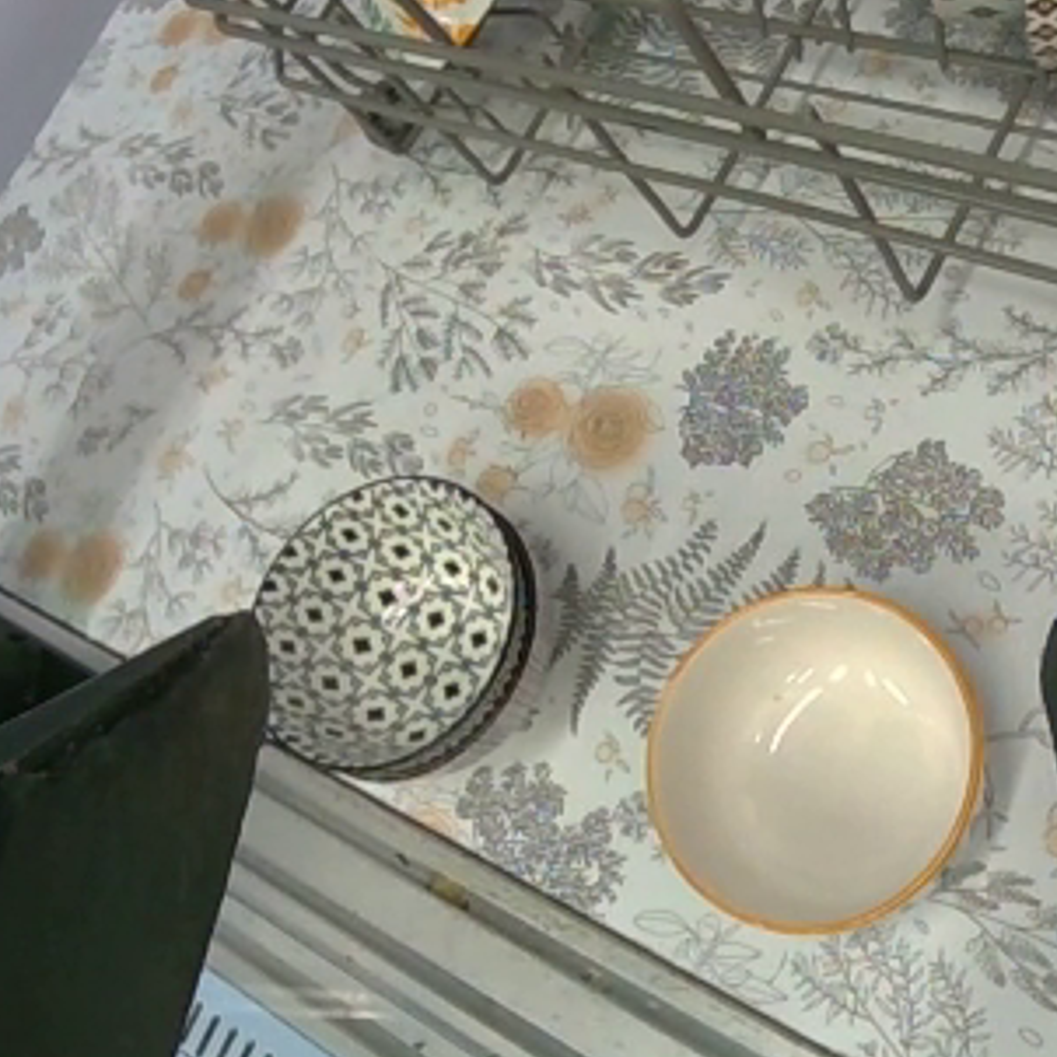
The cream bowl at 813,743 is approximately 11.0 cm in width.
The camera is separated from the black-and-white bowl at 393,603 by 51.8 cm.
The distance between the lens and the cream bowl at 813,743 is 47.0 cm.
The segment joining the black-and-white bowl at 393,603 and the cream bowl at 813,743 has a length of 16.6 cm.
